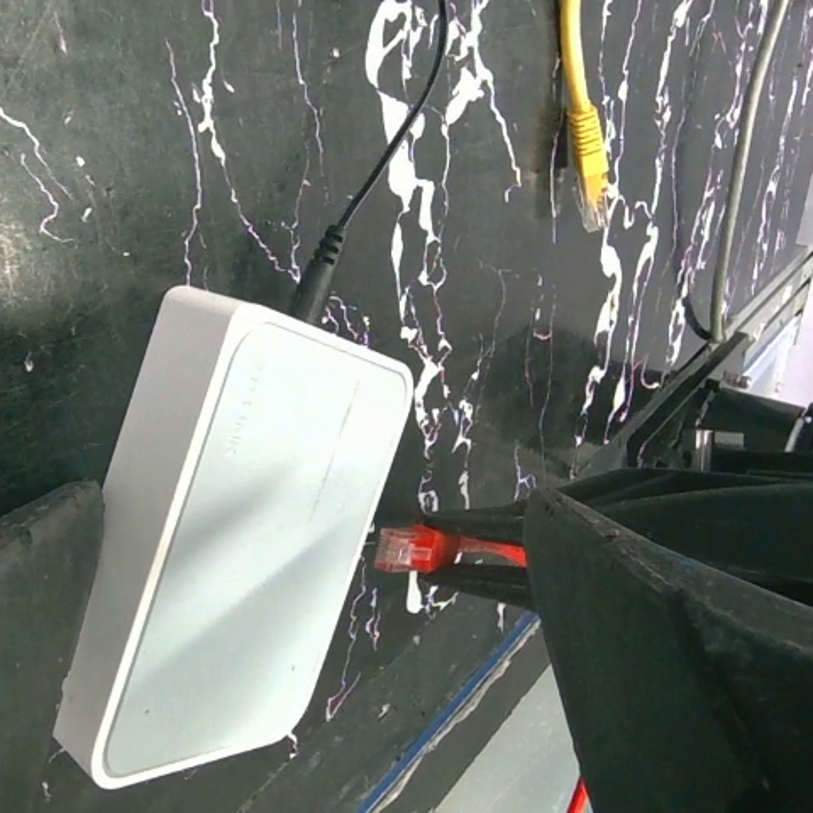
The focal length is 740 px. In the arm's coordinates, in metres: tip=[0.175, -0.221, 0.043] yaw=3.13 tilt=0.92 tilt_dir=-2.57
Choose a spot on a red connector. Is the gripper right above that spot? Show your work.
Red connector: pixel (420, 549)
Where the gripper would land: (271, 482)
Error right in the image: about 0.068 m
Error up in the image: about -0.054 m
Image right, in the arm's axes = (cos(yaw), sin(yaw)) = (cos(3.13), sin(3.13)) = (-1.000, 0.012)
Image up, in the arm's axes = (-sin(yaw), cos(yaw)) = (-0.012, -1.000)
Move = error right * image right + error up * image up = 0.068 * (-1.000, 0.012) + (-0.054) * (-0.012, -1.000) = (-0.067, 0.055) m
Goal = tip + move = (0.175, -0.221) + (-0.067, 0.055) = (0.108, -0.166) m
Length of the move = sqrt((-0.067)^2 + 0.055^2) = 0.087 m
Lined up (within 0.02 m)? 0.087 >= 0.02, so no
